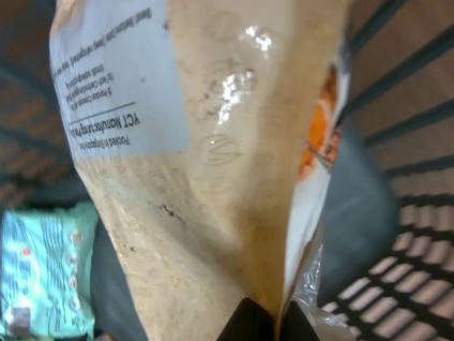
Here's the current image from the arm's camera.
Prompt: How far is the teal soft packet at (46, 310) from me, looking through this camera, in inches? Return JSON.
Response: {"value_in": 11.4}

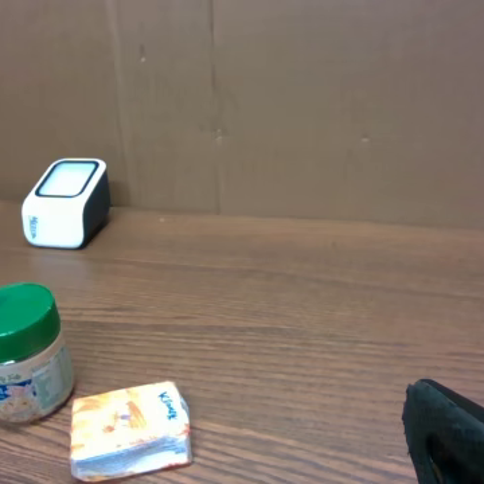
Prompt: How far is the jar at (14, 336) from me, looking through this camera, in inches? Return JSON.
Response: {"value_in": 11.3}

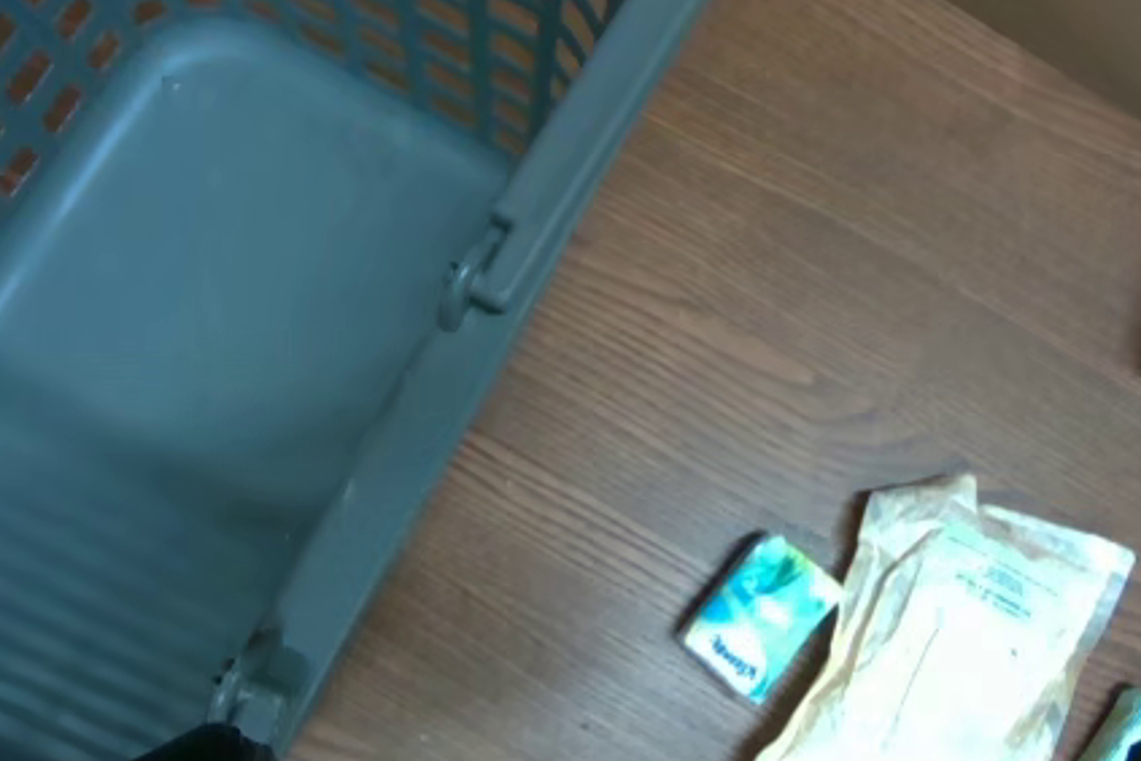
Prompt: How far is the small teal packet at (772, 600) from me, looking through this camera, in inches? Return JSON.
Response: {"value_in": 17.3}

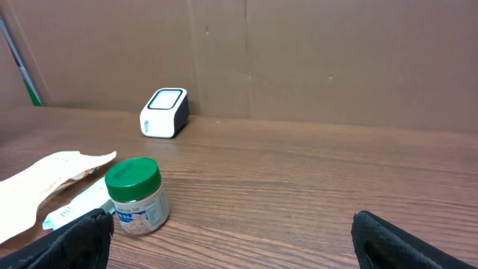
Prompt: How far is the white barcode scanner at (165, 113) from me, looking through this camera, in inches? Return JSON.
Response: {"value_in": 21.9}

